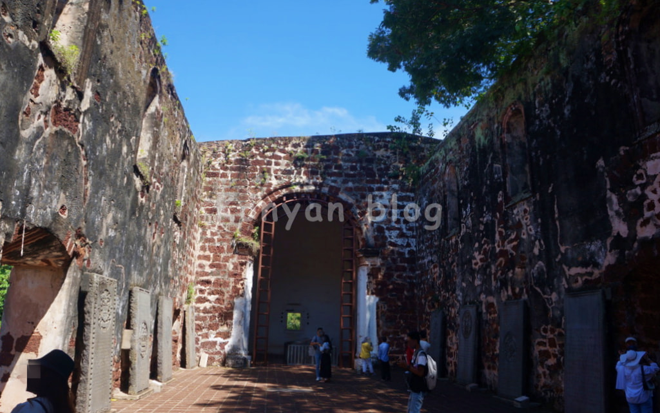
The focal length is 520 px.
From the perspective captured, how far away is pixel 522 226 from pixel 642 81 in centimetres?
310

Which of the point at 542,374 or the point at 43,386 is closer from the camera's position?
the point at 43,386

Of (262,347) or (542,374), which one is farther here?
(262,347)

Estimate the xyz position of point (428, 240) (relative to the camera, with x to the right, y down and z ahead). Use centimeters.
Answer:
(253, 87, 1341)

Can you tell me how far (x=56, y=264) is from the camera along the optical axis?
19.1 ft

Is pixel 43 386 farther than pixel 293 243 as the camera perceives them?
No

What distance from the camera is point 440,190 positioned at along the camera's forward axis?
12875 millimetres

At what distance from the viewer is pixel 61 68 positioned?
538 cm

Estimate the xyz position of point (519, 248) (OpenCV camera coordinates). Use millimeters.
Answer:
(3189, 698, 8750)

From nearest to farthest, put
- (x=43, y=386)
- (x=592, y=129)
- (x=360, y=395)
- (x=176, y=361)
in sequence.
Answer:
1. (x=43, y=386)
2. (x=592, y=129)
3. (x=360, y=395)
4. (x=176, y=361)

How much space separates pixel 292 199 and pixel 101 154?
815 cm

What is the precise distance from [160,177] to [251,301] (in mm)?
5425

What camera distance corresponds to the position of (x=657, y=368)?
5602 mm

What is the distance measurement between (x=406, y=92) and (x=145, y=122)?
7583 millimetres

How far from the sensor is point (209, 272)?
13.6 m

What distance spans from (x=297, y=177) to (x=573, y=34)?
8.51 m

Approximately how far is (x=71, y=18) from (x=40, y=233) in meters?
2.46

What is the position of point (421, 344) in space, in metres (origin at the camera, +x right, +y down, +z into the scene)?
(1.10, 1.65, 6.25)

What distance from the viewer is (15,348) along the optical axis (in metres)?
5.53

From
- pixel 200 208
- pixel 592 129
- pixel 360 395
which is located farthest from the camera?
pixel 200 208

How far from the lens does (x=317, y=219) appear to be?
16.2 metres

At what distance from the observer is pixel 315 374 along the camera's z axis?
1229 cm

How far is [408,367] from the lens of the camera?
17.5 ft
